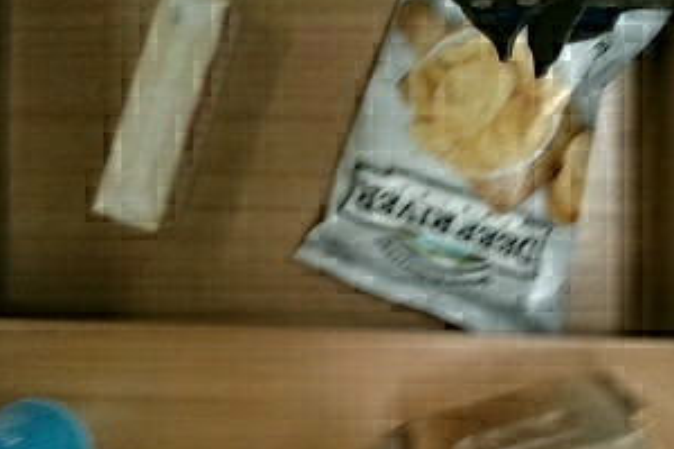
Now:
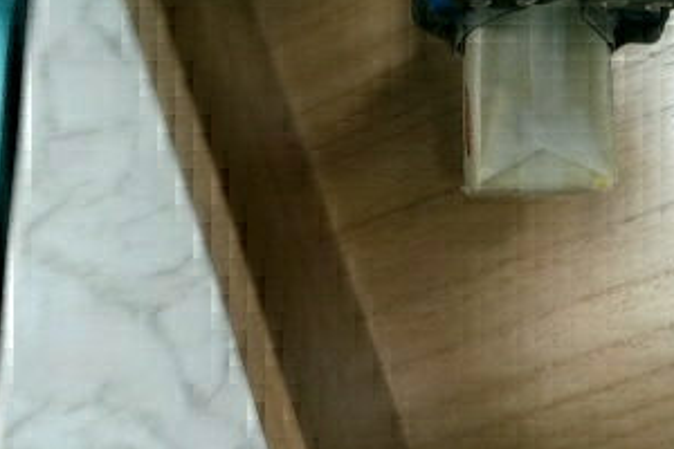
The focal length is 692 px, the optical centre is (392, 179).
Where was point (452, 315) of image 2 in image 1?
[66, 189]
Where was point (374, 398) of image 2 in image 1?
out of view
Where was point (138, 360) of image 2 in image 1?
out of view
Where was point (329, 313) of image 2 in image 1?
out of view
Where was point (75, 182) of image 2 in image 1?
out of view
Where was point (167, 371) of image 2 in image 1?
out of view
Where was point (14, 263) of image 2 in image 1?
out of view
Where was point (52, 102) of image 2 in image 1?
out of view
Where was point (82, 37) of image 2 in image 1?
out of view
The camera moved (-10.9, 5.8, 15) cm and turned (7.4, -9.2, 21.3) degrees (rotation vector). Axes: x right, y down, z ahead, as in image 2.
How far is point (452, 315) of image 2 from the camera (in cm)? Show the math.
Match in image 1: (66, 189)
Lens distortion: small
Corrected for the turn = (66, 189) rotated by (-7.4, 9.2, -21.3) degrees = (226, 368)
Disparity in x = 226 - 452 = -226 px
Pixels from centre = 226 - 392 = -166 px
Depth = (focal length · move right - pixels from centre · move ahead) / disparity = (692 · (-10.9) - (-166) · 15) / (-226) = (-7542.8 - (-2490)) / (-226) = -5052.8 / (-226) = 22.4 cm
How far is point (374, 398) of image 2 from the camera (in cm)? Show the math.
Match in image 1: out of view, so can't triangulate
Depth ≈ 21.0 cm
